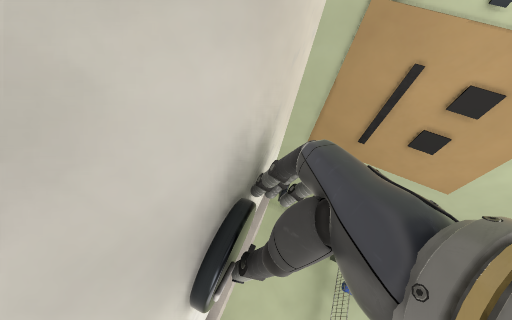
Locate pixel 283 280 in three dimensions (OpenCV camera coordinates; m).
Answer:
(0.242, 1.061, 1.799)

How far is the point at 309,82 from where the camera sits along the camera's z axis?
1111 millimetres

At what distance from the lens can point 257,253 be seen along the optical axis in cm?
13.5

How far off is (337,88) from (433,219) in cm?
113.1

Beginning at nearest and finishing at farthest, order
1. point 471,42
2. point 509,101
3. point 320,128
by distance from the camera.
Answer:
point 471,42, point 509,101, point 320,128

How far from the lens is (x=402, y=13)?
76.7 centimetres

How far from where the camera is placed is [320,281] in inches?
71.89

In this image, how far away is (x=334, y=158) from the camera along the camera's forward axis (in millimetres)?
110

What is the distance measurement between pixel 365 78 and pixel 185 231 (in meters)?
1.129

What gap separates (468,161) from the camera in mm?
1056

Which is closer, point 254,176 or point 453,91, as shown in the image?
point 254,176

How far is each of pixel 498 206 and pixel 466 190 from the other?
0.197 m

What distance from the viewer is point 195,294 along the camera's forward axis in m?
0.131

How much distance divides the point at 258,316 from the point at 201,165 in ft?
6.529

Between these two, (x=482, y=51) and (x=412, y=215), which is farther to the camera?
(x=482, y=51)

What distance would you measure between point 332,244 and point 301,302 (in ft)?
6.668

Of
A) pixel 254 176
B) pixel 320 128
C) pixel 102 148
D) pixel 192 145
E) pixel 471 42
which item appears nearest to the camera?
pixel 102 148

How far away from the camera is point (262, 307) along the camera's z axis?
1.664m

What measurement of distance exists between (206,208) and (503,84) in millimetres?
1247

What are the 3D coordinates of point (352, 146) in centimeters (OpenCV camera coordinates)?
(60.5, -8.5, 128.0)

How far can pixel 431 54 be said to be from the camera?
0.817m

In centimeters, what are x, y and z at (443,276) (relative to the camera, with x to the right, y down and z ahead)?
(4.6, 2.8, 5.0)

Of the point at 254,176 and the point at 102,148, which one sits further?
the point at 254,176
